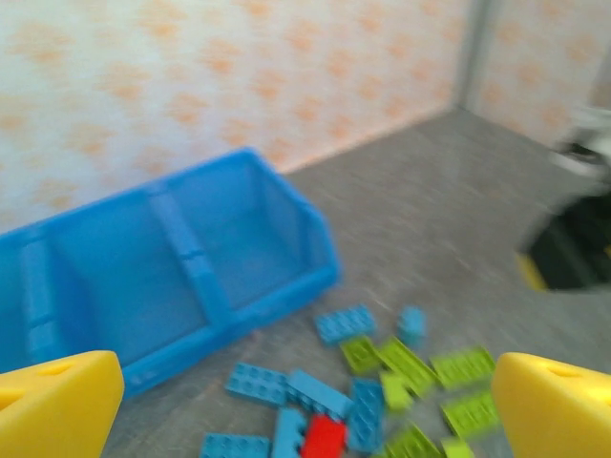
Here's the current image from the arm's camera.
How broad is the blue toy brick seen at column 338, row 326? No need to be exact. 0.03 m
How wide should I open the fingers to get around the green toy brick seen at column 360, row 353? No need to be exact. 0.03 m
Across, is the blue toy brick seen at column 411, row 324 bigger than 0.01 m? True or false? true
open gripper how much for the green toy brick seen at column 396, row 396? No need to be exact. 0.02 m
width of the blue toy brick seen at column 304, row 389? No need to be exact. 0.03 m
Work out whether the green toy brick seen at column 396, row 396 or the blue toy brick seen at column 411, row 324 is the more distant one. the blue toy brick
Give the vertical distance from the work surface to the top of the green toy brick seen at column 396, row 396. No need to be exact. 0.03 m
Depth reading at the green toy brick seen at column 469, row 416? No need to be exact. 0.37 m
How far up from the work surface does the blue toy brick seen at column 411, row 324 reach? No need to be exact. 0.03 m
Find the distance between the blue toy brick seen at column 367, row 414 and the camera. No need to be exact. 0.36 m
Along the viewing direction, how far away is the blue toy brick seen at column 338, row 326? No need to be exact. 0.44 m
